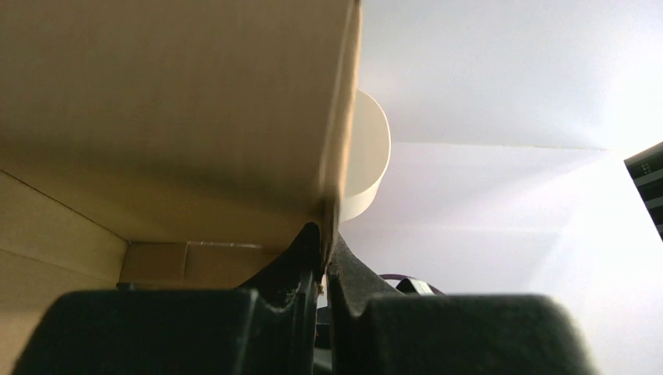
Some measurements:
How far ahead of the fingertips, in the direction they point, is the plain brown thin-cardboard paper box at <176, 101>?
Approximately 1.3 centimetres.
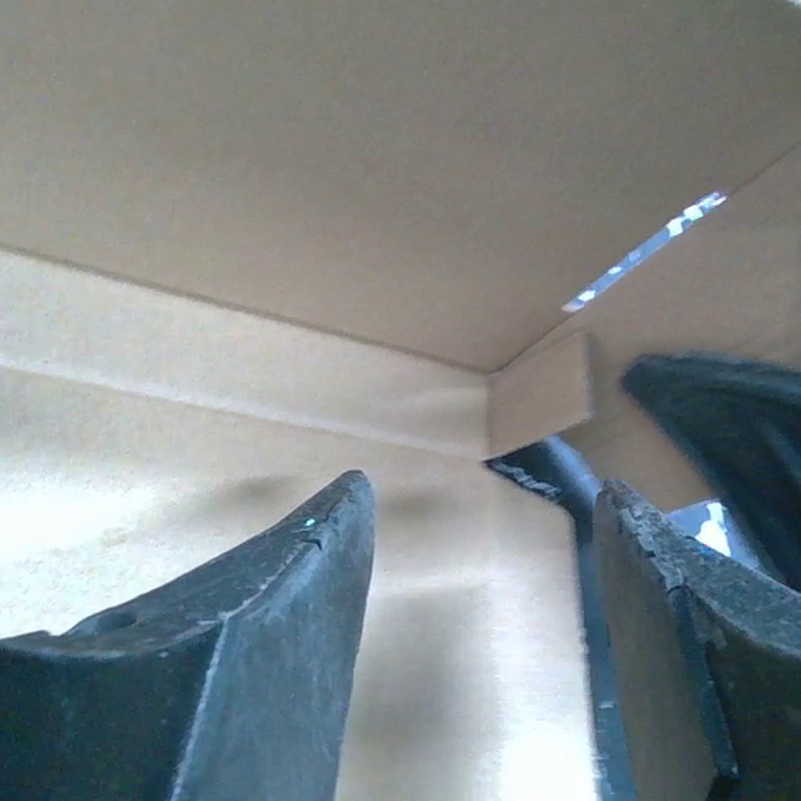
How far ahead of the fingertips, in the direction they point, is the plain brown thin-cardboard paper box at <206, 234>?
Approximately 5.1 centimetres.
